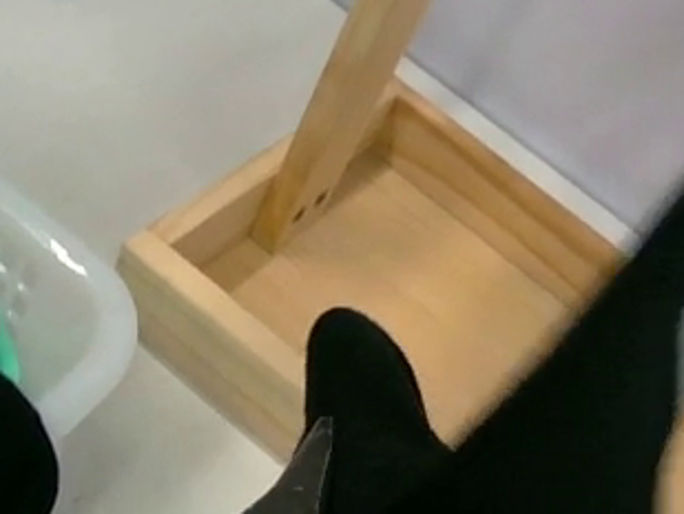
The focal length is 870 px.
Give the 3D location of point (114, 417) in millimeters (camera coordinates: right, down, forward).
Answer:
(-100, 71, 380)

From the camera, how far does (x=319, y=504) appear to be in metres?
0.104

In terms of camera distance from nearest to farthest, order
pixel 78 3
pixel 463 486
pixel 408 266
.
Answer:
1. pixel 463 486
2. pixel 408 266
3. pixel 78 3

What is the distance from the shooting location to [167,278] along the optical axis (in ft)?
1.239

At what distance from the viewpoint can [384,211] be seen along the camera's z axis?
53.2 centimetres

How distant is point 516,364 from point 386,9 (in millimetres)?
219

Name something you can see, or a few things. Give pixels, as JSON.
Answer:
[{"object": "black sock", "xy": [634, 331]}]

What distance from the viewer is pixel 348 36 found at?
383 millimetres

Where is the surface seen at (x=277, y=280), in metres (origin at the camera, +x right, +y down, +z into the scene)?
(-0.034, 0.013, 0.464)

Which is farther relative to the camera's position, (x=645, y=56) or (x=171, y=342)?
(x=645, y=56)

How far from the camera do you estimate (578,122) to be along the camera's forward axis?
2.143ft

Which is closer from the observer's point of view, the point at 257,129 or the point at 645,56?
the point at 257,129

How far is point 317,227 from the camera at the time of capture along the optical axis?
50.1cm

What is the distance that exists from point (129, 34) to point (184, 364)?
259 mm

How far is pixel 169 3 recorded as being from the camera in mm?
603

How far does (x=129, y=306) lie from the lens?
29.4 centimetres

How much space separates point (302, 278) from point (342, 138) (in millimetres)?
81

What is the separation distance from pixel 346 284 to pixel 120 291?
0.653 feet
